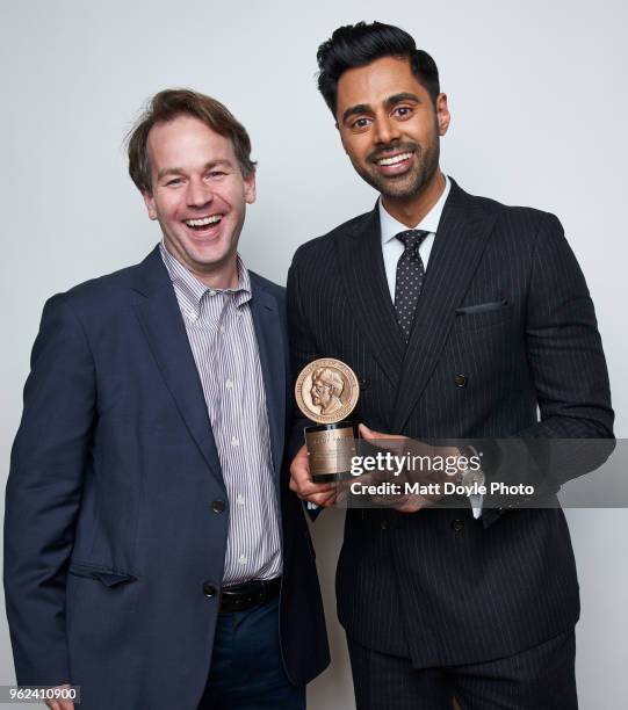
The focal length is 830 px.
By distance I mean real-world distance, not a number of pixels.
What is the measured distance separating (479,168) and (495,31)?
59 cm

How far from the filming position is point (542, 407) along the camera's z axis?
7.98 feet

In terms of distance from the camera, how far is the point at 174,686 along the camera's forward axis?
2457 millimetres

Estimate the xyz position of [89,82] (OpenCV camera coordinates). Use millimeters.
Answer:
(-1037, -1260, 3863)

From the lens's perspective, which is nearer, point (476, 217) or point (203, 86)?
point (476, 217)

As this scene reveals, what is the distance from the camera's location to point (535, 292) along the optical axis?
2359 mm

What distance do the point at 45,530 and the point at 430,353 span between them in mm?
1248

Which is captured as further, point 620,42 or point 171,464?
point 620,42

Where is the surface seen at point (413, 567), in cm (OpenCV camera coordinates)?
(29, 63, 246)

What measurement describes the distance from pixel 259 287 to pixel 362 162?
594mm

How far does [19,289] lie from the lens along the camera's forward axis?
392cm

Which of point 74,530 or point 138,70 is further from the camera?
point 138,70

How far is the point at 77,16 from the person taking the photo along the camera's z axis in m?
3.85

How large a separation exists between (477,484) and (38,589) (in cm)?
133

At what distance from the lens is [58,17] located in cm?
386

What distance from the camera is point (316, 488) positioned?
94.7 inches

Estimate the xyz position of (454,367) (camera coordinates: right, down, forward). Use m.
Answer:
(0.40, 0.03, 2.38)

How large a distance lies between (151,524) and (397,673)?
2.84 ft

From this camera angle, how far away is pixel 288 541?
2.76m

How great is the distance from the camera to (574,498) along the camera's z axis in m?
3.46

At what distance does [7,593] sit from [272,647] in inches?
33.1
